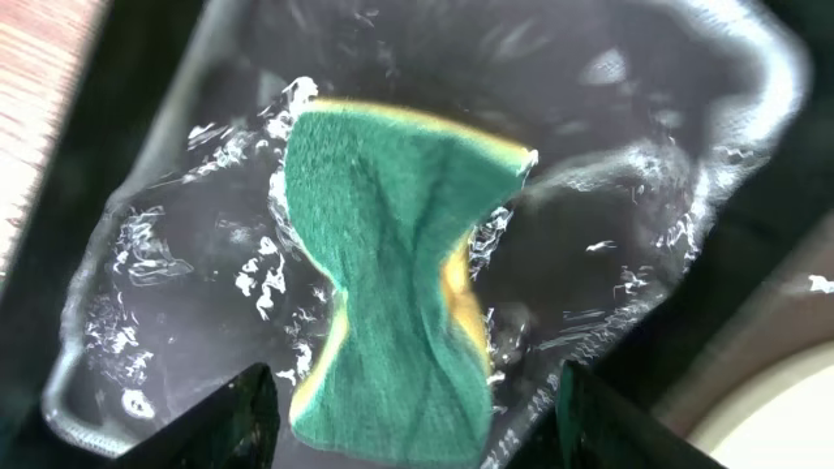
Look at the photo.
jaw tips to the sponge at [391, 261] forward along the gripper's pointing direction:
3.3 centimetres.
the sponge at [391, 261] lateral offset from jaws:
Left: 0.7 centimetres.
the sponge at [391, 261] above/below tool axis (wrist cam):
Up: 1.3 centimetres.
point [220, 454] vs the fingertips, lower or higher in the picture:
Lower.
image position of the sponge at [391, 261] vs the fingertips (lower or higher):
Higher.
